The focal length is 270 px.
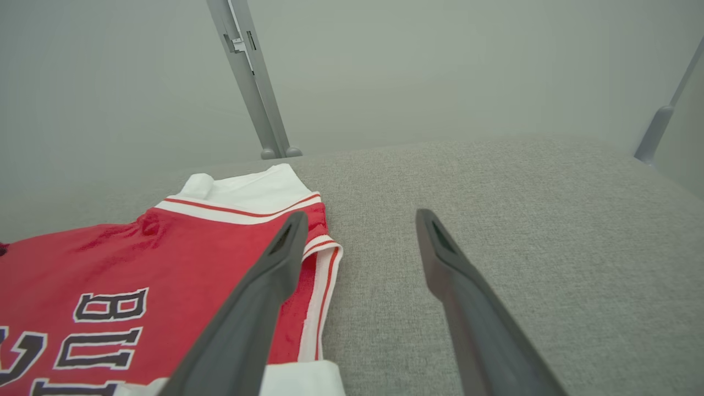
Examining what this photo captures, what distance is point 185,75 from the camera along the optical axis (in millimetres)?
603

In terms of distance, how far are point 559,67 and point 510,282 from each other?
600 mm

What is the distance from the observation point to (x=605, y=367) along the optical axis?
0.134m

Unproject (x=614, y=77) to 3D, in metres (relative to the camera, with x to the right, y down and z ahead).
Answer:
(0.564, -0.258, 0.564)

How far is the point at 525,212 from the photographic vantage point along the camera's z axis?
229 mm

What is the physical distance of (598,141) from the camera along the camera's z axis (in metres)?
0.326

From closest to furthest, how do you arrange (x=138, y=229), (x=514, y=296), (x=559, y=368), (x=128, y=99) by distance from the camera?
(x=559, y=368) < (x=514, y=296) < (x=138, y=229) < (x=128, y=99)

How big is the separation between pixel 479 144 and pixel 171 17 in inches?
25.11

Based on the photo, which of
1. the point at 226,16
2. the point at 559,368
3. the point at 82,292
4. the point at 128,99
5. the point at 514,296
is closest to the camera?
the point at 559,368

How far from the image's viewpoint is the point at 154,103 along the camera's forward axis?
644mm

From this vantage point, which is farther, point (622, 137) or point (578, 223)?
point (622, 137)

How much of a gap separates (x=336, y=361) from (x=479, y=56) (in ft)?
2.007

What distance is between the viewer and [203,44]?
1.851ft

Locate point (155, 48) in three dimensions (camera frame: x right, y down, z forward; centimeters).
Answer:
(-42.5, -32.1, 57.0)

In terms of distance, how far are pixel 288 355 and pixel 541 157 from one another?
12.58 inches

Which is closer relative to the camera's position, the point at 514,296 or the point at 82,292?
the point at 514,296

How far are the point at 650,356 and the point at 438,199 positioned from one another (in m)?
0.164

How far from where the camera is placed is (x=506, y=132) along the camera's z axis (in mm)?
648

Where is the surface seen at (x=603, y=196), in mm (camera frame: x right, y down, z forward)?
(224, -1, 237)

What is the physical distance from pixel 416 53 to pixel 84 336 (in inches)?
24.58

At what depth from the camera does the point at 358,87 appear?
0.598 metres

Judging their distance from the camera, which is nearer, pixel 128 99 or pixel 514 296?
pixel 514 296

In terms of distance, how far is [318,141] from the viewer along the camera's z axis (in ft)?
2.241
